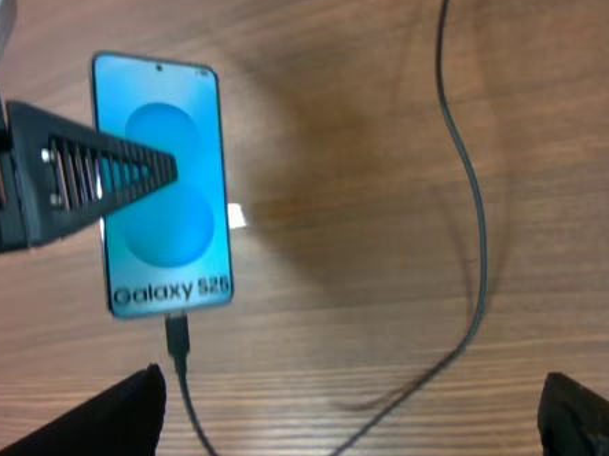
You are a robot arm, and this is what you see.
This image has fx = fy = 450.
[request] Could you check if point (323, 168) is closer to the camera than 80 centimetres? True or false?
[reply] True
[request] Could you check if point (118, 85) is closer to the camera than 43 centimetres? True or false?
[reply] True
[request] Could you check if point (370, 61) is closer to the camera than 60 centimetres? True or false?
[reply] True
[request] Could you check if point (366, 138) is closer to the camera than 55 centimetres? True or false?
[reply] True
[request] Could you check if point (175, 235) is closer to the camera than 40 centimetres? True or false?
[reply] True
